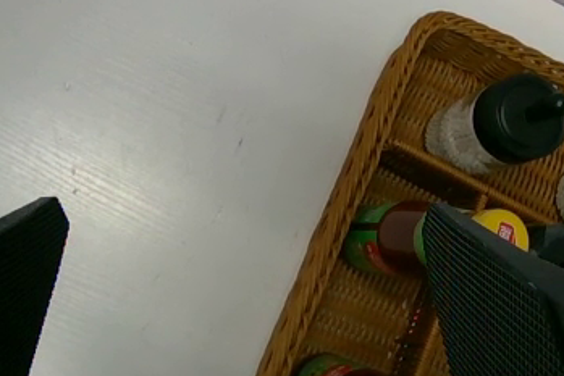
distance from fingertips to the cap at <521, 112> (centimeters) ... 34
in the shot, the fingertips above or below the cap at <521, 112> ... below
